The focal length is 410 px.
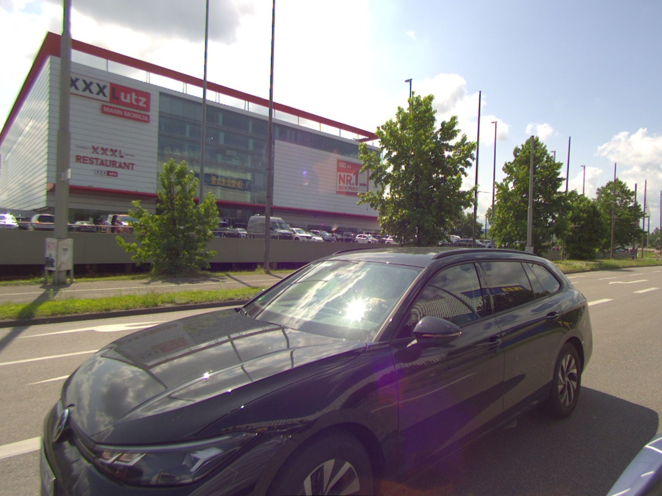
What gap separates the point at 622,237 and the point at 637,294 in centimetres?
4677

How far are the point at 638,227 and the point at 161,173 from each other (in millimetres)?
57523

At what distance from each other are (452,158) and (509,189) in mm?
12643

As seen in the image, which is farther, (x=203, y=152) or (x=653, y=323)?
(x=203, y=152)

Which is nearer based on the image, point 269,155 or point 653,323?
point 653,323

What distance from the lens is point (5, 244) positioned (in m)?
15.4

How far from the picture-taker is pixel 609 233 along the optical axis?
140ft

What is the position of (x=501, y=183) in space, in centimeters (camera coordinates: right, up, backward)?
(1430, 517, -3451)

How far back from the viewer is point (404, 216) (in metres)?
25.5

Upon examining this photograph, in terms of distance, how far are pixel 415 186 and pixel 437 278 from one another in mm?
21811

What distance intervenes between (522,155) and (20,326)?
1415 inches

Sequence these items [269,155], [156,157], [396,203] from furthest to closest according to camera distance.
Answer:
[156,157], [396,203], [269,155]

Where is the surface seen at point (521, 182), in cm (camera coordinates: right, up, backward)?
(1600, 528, -3448)

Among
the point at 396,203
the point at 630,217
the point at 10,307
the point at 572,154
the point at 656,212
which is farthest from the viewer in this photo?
the point at 656,212

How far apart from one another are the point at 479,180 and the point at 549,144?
11245 millimetres

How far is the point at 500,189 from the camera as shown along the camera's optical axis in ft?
114

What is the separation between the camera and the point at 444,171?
81.5ft

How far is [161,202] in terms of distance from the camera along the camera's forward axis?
15.1 m

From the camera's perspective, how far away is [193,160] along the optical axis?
7522 cm

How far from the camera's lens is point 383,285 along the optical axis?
3722mm

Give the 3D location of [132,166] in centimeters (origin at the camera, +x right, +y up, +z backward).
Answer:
(-3280, 1290, -6750)

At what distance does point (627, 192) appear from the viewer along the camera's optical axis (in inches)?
2018

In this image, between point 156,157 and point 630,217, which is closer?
point 630,217
